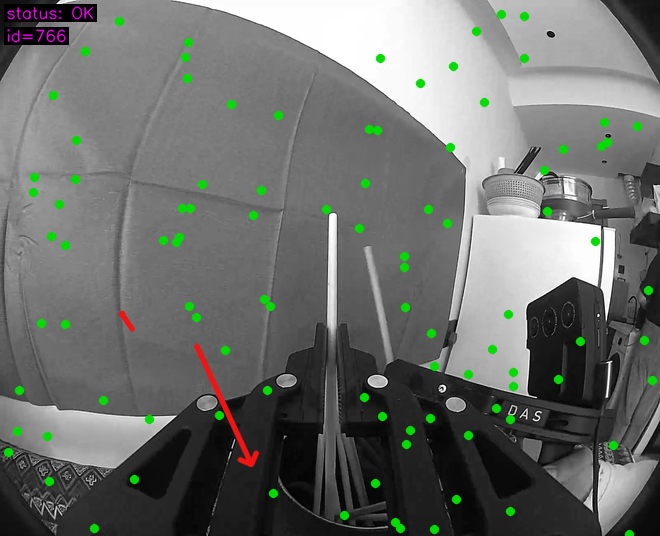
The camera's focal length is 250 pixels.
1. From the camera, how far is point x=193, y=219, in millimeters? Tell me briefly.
The camera is separated from point x=193, y=219 by 266 millimeters.
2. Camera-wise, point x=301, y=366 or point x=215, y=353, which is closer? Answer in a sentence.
Comparing point x=301, y=366 with point x=215, y=353, the nearer to the camera is point x=301, y=366.
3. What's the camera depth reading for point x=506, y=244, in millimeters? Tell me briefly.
Measured from the camera, point x=506, y=244 is 651 millimeters away.
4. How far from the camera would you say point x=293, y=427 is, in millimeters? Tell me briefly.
The depth at point x=293, y=427 is 66 millimeters.
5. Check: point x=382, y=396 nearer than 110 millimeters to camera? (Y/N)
Y.
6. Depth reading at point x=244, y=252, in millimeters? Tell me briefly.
Point x=244, y=252 sits 313 millimeters from the camera.
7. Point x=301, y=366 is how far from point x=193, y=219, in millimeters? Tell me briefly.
The estimated distance from point x=301, y=366 to point x=193, y=219 is 248 millimeters.
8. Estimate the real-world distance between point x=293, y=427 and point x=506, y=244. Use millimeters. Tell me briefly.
The distance from point x=293, y=427 to point x=506, y=244 is 822 millimeters.
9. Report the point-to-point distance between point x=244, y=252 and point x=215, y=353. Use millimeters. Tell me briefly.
The distance of point x=244, y=252 from point x=215, y=353 is about 141 millimeters.
